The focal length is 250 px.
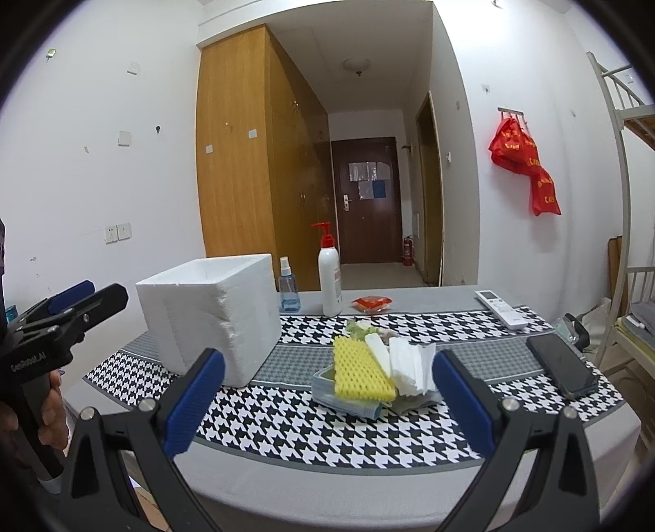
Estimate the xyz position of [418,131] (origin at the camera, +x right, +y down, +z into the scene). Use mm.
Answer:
(1048, -1688, 2391)

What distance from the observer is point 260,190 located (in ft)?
4.96

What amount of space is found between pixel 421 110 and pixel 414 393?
2.76 m

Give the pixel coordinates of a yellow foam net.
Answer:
(360, 375)

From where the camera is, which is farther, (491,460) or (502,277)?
(502,277)

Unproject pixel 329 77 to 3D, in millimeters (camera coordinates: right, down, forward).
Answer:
(23, -2345, 2238)

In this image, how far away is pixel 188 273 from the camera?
1.401ft

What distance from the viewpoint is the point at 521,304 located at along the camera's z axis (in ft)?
1.54

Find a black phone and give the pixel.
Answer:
[561, 370]

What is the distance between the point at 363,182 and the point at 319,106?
138.2cm

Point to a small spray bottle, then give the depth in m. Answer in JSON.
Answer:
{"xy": [289, 293], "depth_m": 0.576}

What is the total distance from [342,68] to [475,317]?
2.85m

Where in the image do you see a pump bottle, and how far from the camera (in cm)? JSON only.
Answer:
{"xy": [330, 282], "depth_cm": 51.6}

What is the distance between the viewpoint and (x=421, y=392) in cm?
24.4

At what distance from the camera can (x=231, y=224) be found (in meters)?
1.62

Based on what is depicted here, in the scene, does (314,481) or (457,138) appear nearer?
(314,481)

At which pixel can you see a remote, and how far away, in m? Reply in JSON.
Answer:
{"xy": [502, 309], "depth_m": 0.425}

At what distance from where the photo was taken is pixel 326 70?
2.05 meters

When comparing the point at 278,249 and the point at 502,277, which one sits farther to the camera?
the point at 278,249

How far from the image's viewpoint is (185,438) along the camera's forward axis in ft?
0.21

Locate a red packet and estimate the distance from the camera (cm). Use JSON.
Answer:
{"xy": [371, 303], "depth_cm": 53.3}

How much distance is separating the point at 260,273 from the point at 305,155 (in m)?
2.23

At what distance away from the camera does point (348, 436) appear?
234mm
